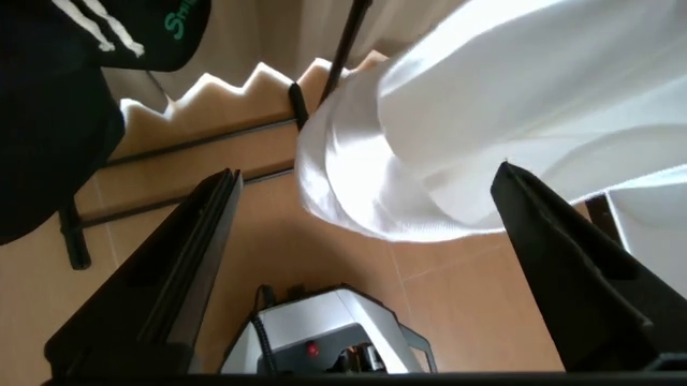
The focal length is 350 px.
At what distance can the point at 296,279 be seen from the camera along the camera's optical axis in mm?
1118

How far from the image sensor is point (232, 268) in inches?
42.69

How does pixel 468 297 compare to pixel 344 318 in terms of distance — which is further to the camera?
pixel 468 297

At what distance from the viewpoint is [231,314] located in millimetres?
1062

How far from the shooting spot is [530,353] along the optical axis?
1211mm

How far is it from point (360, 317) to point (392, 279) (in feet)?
1.02

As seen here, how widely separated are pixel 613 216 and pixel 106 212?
1.70 m

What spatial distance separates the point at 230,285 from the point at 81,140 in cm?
73.5

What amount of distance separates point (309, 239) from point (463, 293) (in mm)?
569

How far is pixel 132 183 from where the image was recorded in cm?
106.0

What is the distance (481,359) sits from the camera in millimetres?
1178

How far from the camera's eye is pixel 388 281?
1.17 meters

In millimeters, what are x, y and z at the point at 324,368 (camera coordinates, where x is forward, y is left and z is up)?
(876, 43, -447)

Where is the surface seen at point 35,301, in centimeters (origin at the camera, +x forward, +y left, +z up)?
(96.4, 86.0, -30.9)

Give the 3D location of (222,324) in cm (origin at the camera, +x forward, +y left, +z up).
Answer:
(105.2, 36.3, -40.3)

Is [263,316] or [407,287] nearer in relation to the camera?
[263,316]

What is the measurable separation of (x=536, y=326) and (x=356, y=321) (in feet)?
2.47

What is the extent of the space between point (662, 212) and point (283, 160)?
1213 millimetres

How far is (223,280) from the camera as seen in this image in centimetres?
107.8

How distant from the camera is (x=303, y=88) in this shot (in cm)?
121.2
